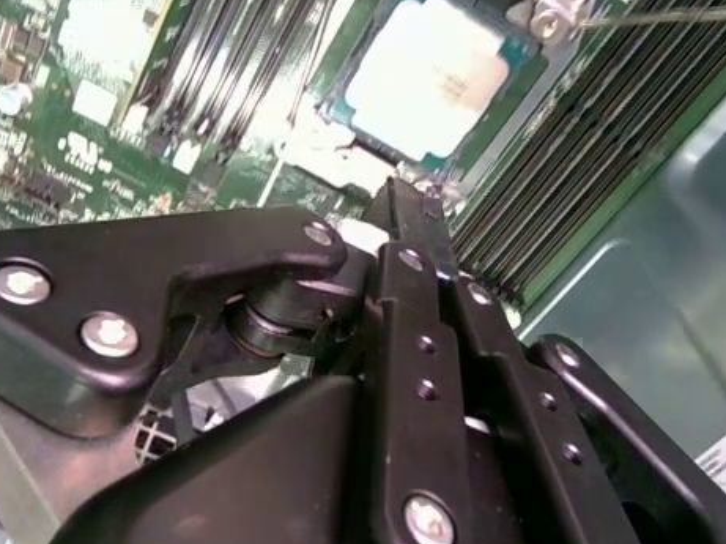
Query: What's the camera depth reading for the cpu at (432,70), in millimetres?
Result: Approximately 200 mm.
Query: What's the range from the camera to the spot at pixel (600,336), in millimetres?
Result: The camera is 217 mm from the spot at pixel (600,336).
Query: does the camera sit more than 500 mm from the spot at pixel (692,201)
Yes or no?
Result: No
